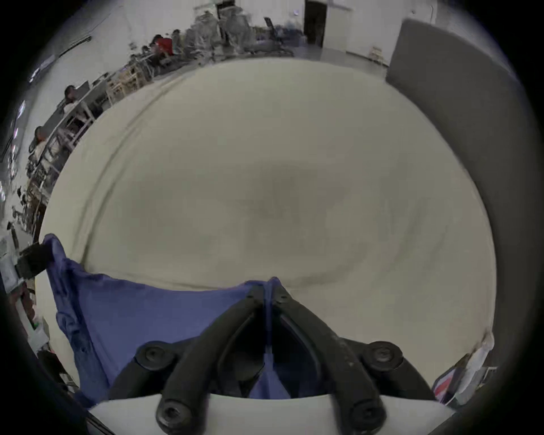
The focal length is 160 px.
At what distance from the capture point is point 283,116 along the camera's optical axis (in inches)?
11.78

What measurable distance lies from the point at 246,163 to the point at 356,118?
30.9cm

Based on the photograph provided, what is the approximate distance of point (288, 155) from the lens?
0.25 metres

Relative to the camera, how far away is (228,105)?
31.8 centimetres

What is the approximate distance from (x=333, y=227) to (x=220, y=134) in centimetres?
25.9

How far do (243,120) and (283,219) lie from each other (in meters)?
0.23

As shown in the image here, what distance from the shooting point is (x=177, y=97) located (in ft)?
1.18

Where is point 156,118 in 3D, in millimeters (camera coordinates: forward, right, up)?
(313, -319, 274)

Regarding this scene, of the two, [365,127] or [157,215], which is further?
[365,127]

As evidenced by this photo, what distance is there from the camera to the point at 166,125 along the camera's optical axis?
0.29 metres

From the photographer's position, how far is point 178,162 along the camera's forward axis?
245 mm

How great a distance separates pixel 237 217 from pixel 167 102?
0.48 m

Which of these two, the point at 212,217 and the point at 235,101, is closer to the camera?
the point at 212,217

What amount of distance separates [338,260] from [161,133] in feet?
1.43

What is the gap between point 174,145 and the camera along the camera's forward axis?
26.2 centimetres

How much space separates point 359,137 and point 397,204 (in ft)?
0.54

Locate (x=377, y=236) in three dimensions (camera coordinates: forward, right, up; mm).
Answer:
(203, 154, -28)

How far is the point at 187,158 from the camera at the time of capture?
24.8cm

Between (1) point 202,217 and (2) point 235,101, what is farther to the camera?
(2) point 235,101

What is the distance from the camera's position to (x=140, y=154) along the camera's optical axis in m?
0.26

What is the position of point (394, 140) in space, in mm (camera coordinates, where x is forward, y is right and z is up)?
(295, 307, 193)
